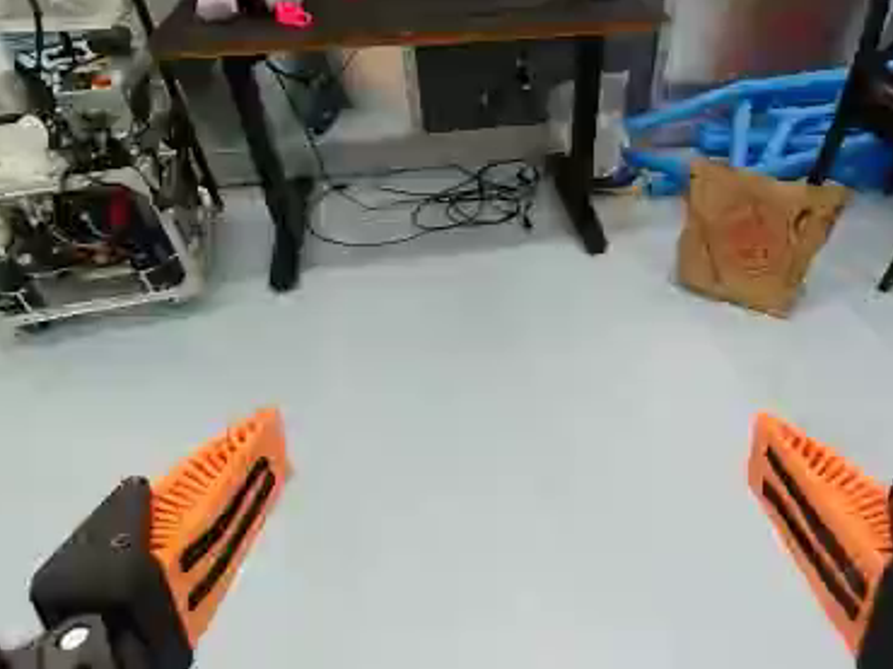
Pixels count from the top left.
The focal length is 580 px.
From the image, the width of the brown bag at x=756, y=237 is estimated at 0.32 meters.
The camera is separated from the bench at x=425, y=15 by 1.26 meters.
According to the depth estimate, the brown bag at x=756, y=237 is 1.44 meters from the camera.
